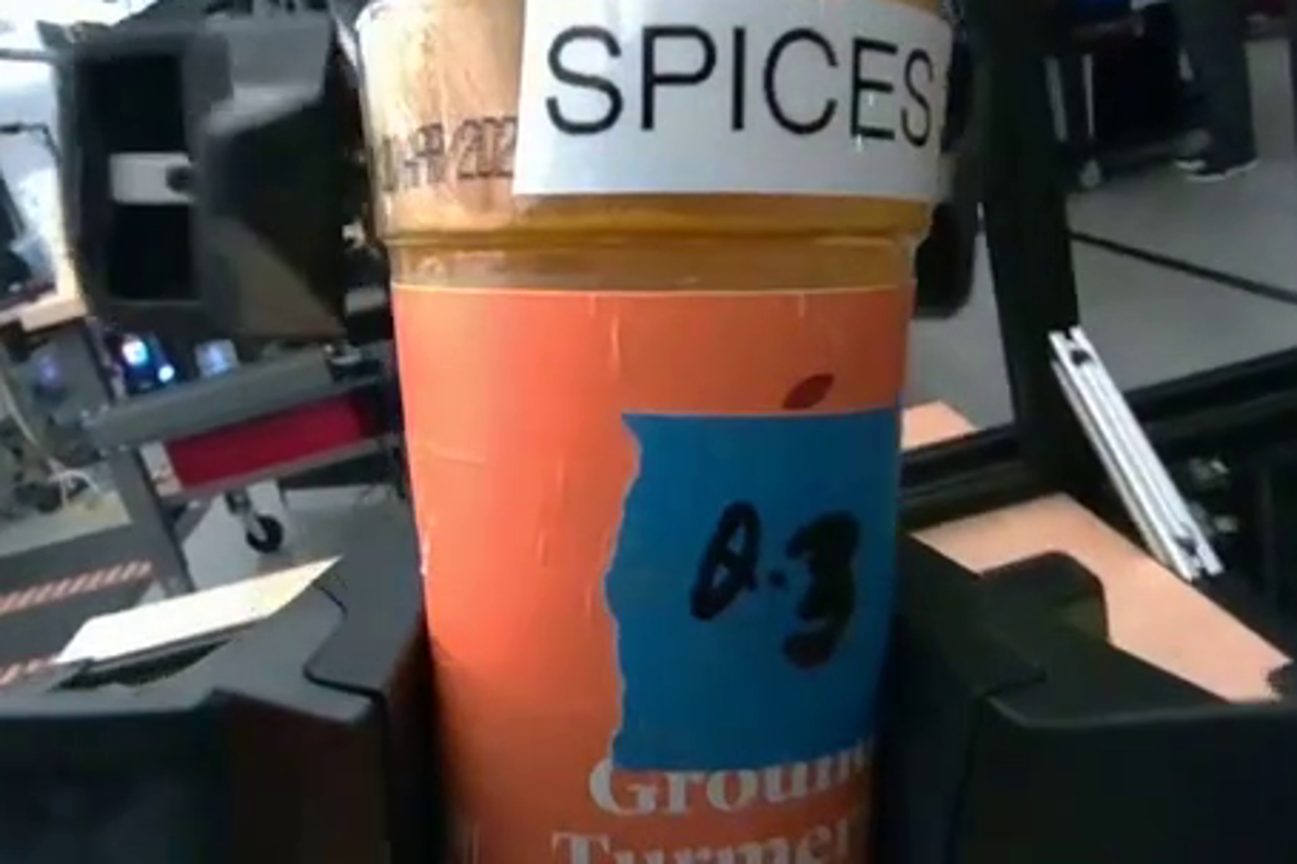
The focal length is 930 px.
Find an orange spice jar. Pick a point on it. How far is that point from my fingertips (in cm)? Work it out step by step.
Where the fingertips would meet: pixel (623, 521), depth ≈ 11.0 cm
Orange spice jar: pixel (659, 412), depth ≈ 5.7 cm
Ahead = object depth - fingertip depth = 5.7 - 11.0 = -5.3 cm
Right of the fingertips ≈ -0.3 cm
Down from the fingertips ≈ -1.6 cm
Distance = √(ahead² + right² + down²) = √((-5.3)² + (-0.3)² + (-1.6)²) = 5.5 cm
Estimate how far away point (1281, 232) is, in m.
3.051
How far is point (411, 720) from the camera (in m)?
0.065
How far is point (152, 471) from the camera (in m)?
2.398
